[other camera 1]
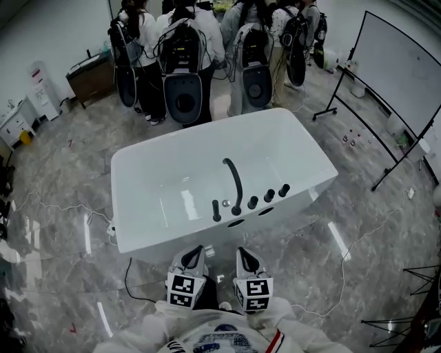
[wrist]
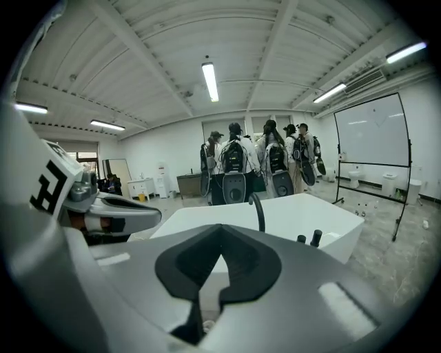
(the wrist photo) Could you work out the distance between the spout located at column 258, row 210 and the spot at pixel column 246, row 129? 3.39 m
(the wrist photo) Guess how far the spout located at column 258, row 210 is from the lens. 0.36 m
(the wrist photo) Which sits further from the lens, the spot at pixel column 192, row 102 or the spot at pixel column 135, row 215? The spot at pixel column 192, row 102
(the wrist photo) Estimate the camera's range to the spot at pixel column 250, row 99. 2.45 m
